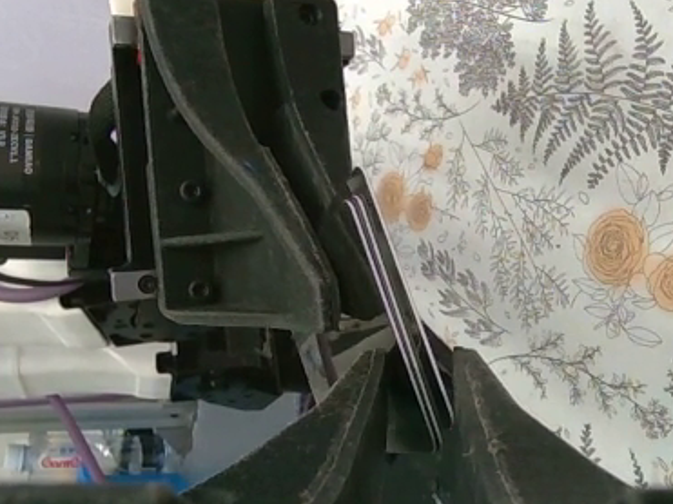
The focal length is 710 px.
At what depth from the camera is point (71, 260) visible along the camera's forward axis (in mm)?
325

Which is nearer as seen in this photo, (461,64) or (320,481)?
(320,481)

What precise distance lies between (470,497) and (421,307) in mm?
397

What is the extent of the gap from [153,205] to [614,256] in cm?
23.8

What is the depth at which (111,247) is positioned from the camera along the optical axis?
326 mm

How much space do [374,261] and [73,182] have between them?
0.17m

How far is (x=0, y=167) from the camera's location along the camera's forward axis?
28.1cm

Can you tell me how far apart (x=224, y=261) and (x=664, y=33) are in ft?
0.85

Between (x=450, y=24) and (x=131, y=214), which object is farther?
(x=450, y=24)

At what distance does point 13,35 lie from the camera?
0.66 meters

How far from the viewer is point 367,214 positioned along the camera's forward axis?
6.93 inches

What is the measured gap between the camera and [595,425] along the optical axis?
1.141 ft

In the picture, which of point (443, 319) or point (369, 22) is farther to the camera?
point (369, 22)

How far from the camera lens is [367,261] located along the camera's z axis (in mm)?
170

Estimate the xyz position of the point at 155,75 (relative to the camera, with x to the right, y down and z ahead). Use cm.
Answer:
(-5.2, -5.2, 21.8)

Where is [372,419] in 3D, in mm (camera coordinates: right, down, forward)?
(6, 25, 106)

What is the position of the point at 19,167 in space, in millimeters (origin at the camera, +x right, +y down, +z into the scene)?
(-118, -31, 283)

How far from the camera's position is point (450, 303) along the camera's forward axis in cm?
46.0

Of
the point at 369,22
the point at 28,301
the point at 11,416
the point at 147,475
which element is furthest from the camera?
the point at 147,475

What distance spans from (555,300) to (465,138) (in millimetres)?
138

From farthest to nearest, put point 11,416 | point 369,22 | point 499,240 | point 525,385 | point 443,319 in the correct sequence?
point 11,416, point 369,22, point 443,319, point 499,240, point 525,385

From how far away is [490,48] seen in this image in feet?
1.49

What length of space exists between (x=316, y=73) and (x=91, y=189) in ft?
0.39
